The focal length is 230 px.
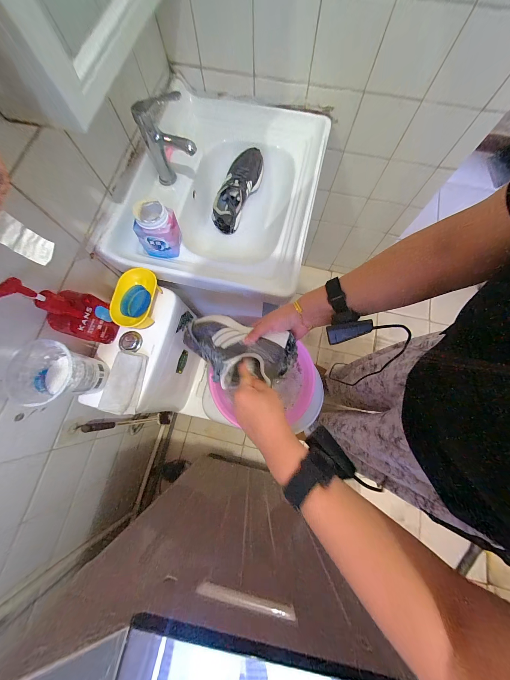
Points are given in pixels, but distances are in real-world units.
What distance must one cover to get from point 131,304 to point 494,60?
0.980 metres

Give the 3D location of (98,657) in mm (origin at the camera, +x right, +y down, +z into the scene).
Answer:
(-167, 340, 244)

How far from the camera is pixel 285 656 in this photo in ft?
0.903

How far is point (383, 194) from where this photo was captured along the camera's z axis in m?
0.881

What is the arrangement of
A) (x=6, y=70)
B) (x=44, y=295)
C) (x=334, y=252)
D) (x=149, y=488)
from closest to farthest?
(x=6, y=70) < (x=44, y=295) < (x=149, y=488) < (x=334, y=252)

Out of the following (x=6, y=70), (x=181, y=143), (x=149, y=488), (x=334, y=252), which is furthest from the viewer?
(x=334, y=252)

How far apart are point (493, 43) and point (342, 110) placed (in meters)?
0.315

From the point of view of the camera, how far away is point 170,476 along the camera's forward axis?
1149 mm

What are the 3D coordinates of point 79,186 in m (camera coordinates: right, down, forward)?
(-0.377, -0.331, 0.491)

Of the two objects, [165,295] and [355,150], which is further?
[355,150]

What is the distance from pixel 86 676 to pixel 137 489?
2.987 ft

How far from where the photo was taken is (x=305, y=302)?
0.410 m

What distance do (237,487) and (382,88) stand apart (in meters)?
1.316

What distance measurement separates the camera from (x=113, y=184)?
0.569 meters

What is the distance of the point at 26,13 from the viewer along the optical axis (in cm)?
24.3

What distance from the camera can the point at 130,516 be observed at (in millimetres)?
960

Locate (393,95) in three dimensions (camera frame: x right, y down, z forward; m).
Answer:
(0.383, -0.677, 0.631)

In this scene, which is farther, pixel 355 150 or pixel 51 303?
pixel 355 150

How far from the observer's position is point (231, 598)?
327 mm

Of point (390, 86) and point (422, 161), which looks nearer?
point (390, 86)

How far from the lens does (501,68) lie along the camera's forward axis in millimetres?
512

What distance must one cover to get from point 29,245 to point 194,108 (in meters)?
0.816

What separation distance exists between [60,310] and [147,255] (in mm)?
258
